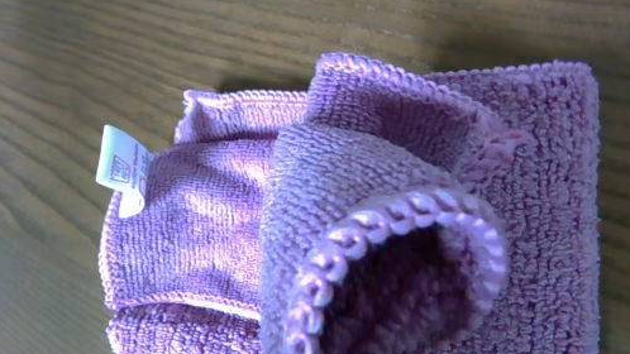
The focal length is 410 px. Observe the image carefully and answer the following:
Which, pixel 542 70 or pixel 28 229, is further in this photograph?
pixel 28 229

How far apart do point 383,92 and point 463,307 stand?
5.6 cm

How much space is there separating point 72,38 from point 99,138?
60mm

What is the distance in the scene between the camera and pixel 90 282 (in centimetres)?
19.7

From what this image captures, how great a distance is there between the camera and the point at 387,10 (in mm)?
148

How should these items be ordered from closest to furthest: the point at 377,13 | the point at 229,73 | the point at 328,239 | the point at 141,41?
the point at 328,239 < the point at 377,13 < the point at 229,73 < the point at 141,41

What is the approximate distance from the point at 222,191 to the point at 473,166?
0.090 m

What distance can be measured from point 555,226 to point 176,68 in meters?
0.161

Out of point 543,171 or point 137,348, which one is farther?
point 137,348

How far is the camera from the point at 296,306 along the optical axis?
0.065 m

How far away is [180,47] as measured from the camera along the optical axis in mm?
186

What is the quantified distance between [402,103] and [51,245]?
19.7 cm

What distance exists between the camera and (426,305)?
87mm

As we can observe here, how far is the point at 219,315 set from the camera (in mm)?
151

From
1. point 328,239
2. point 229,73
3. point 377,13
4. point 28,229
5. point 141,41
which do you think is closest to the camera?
point 328,239

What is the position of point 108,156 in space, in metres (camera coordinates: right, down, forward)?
(-0.072, -0.007, 0.144)

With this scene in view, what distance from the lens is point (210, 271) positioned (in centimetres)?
15.3

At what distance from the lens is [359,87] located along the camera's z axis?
0.109 m

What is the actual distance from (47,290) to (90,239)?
4.0 centimetres

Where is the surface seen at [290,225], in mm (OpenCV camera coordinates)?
(-5, 9, 80)

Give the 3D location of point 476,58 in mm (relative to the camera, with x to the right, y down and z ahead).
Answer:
(53, -39, 134)

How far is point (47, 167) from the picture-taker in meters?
0.217

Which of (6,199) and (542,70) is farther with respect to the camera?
(6,199)
